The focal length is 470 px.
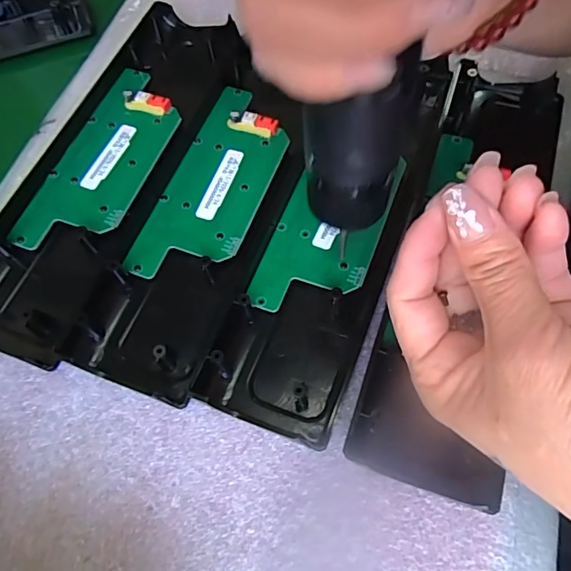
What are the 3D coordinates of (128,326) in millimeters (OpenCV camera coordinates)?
(-81, 21, 246)

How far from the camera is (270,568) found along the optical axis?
201 mm

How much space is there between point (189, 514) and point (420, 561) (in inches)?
3.94

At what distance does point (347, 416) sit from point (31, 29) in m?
0.37

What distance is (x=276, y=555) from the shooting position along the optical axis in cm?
20.2

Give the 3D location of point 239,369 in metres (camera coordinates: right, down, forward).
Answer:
(-0.023, 0.041, 0.235)

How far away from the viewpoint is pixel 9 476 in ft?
0.72

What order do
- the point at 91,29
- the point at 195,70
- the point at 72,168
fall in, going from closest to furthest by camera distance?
the point at 72,168 < the point at 195,70 < the point at 91,29

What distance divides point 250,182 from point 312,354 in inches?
4.15

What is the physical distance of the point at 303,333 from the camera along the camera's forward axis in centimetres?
24.0

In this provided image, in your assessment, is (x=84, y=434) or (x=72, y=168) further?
(x=72, y=168)

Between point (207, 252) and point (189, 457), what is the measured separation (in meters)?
0.10

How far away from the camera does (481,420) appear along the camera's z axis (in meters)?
0.15

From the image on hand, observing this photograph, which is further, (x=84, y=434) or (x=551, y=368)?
(x=84, y=434)

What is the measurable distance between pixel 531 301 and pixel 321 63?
9.1 cm

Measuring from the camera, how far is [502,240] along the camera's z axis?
148 mm

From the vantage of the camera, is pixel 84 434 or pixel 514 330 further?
pixel 84 434

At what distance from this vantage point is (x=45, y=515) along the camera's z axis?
213 millimetres

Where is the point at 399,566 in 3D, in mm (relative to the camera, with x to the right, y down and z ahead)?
(47, 115, 195)

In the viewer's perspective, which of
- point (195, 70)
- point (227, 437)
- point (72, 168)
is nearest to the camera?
point (227, 437)

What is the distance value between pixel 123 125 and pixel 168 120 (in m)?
0.03

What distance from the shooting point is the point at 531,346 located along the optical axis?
135 millimetres

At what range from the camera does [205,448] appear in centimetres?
22.4
